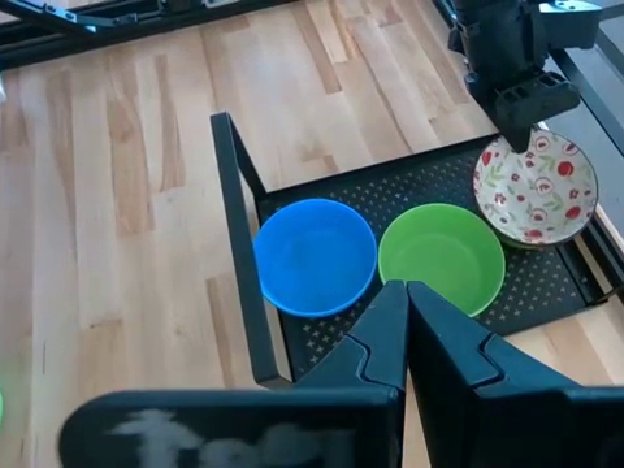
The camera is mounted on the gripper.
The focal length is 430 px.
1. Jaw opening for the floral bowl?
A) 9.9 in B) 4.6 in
B
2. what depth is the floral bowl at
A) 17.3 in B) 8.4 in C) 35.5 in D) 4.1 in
A
